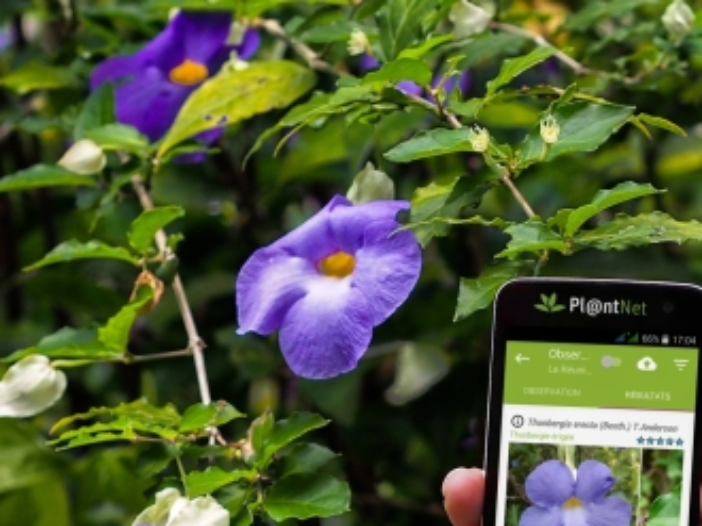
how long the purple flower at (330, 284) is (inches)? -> Approximately 2.4 in.
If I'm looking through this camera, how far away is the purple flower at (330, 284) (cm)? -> Approximately 69.9 cm.
